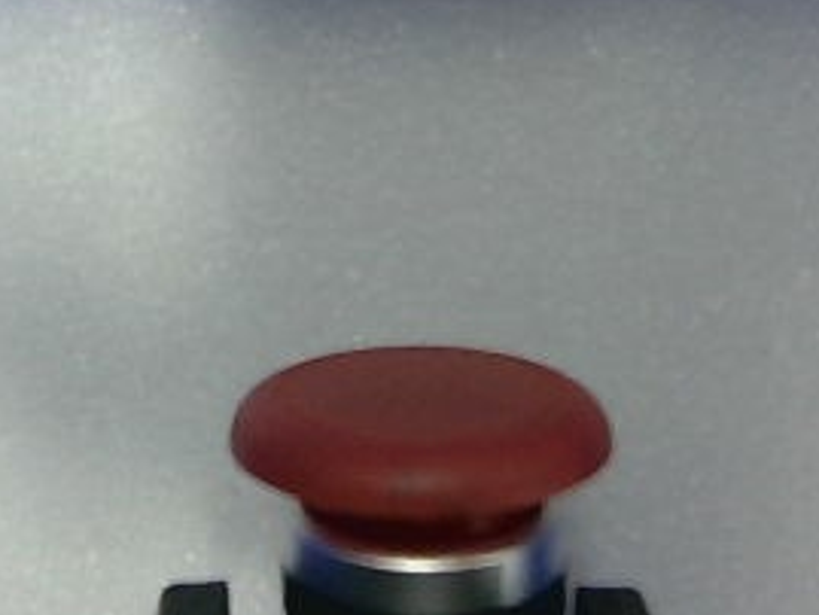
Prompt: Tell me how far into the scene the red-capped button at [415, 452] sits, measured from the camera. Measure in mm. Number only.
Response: 143

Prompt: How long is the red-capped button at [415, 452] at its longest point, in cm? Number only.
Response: 4.0

